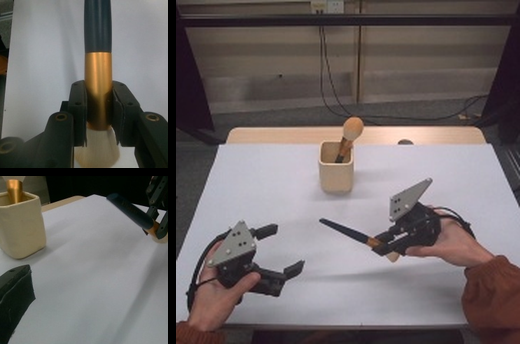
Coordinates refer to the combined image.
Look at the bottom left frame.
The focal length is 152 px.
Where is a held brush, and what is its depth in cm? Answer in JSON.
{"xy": [131, 210], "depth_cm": 16.3}
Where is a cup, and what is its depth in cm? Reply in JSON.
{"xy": [15, 225], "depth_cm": 25.7}
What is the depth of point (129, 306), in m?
0.226
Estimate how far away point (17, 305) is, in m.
0.075
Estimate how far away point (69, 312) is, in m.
0.215
